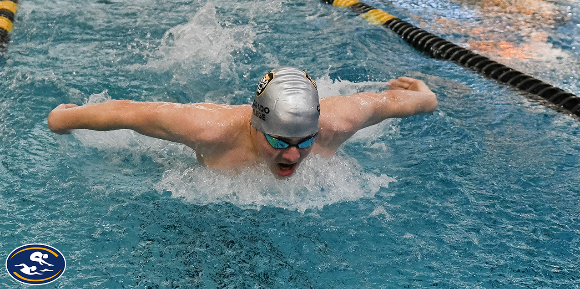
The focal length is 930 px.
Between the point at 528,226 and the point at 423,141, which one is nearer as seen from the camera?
the point at 528,226

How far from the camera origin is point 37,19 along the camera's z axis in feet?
33.5

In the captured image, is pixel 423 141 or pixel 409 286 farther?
pixel 423 141

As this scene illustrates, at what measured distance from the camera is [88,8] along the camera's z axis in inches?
428

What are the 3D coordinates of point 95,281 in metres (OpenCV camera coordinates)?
(-0.90, 0.64, 4.33)

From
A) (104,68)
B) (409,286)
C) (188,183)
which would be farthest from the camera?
(104,68)

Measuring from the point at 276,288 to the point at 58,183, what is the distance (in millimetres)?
1760

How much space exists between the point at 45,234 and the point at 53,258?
0.29 m

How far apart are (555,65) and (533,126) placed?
2.43 metres

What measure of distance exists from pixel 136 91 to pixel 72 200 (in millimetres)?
2464

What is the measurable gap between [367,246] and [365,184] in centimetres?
94

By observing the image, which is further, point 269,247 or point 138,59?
point 138,59

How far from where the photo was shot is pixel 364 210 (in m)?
5.48

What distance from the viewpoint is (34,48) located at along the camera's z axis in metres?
8.92

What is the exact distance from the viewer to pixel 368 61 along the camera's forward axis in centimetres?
922

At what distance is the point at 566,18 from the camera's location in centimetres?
1195

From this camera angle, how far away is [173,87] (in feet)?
25.6

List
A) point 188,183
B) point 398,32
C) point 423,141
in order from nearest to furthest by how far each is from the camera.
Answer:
point 188,183 → point 423,141 → point 398,32

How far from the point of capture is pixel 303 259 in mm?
4816

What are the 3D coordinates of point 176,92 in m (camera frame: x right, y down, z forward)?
(-0.93, -0.43, 7.68)

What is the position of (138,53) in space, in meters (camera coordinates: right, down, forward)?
(-1.44, -0.86, 8.84)

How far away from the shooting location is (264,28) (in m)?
10.2

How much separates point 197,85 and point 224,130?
2.96m
